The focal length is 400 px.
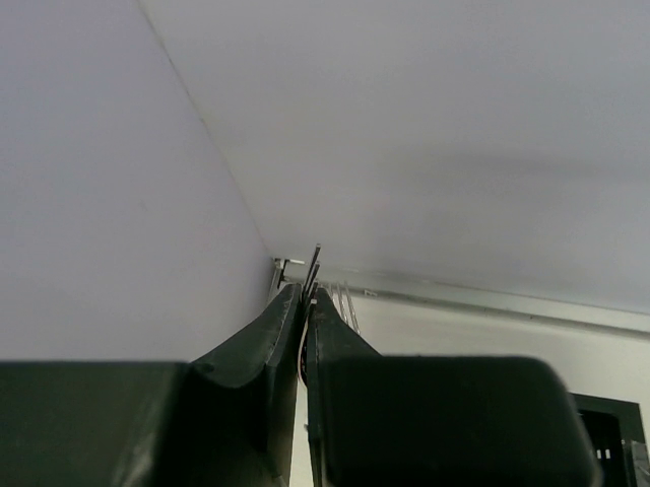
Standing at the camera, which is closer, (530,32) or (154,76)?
(530,32)

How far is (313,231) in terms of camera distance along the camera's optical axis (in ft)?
1.44

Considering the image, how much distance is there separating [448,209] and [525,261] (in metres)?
0.11

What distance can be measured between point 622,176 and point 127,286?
1.142 feet

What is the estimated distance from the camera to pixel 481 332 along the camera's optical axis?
0.44m

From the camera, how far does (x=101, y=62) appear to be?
21.7cm

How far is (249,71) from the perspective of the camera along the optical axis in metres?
0.27

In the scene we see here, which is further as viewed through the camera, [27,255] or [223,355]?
[27,255]

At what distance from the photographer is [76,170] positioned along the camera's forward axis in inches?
8.28

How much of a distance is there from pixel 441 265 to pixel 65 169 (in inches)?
14.31

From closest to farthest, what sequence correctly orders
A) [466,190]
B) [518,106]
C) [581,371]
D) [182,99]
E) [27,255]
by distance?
1. [27,255]
2. [518,106]
3. [182,99]
4. [466,190]
5. [581,371]

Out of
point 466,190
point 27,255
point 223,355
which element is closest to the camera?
point 223,355

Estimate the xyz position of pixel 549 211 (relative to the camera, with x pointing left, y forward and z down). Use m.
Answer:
(-0.189, 0.325, -0.032)

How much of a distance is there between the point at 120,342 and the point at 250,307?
0.22 metres

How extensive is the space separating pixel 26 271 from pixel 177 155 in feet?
0.46

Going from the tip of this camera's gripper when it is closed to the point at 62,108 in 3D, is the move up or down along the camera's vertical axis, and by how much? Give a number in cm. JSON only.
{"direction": "up", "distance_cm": 8.8}

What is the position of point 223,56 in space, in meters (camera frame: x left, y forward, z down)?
(0.064, 0.261, -0.128)

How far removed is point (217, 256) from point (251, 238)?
3.05 inches

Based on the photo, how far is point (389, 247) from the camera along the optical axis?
432 millimetres

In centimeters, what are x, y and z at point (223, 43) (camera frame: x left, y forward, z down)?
(6.2, 25.2, -13.2)

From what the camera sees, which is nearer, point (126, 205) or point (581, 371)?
point (126, 205)

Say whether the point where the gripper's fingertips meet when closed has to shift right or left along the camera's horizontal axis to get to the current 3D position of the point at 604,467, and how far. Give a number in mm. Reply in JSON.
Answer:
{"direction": "right", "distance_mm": 26}

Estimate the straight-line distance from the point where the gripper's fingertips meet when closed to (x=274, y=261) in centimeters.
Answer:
38.4

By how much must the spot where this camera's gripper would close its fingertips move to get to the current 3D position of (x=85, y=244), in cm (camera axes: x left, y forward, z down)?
(12.7, 7.3, -2.0)

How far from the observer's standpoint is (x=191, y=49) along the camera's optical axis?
0.856ft

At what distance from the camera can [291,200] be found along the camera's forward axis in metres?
0.40

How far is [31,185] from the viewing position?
0.611ft
